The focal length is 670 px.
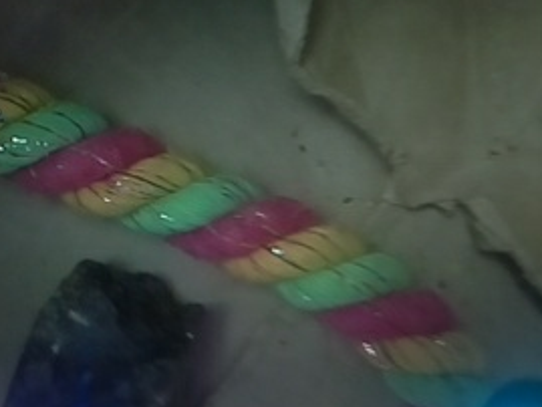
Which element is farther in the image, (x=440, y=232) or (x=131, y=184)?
(x=440, y=232)

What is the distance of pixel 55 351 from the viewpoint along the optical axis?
10.5 cm

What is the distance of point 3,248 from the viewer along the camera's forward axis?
0.12 m

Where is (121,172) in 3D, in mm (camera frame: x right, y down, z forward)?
(-27, -6, 118)

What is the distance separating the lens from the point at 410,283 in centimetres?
12.9

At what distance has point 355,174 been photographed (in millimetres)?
145

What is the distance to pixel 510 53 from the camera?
0.15 metres

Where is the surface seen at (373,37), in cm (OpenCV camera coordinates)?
(2.2, -3.5, 14.2)

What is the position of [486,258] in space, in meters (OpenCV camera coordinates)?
(0.047, 0.012, 0.148)

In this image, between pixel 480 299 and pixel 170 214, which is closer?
pixel 170 214

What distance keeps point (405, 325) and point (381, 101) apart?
0.05 metres

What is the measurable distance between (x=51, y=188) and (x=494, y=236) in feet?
0.29

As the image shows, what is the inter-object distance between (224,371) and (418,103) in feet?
0.23

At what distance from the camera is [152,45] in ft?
0.45

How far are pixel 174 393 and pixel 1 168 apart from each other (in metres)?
0.05

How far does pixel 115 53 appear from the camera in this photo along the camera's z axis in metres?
0.13

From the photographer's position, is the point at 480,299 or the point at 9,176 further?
the point at 480,299

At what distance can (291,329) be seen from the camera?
0.14 meters

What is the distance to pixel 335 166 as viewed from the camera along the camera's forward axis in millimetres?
145

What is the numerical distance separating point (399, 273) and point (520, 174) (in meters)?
0.04

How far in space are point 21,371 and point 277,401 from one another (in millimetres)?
53
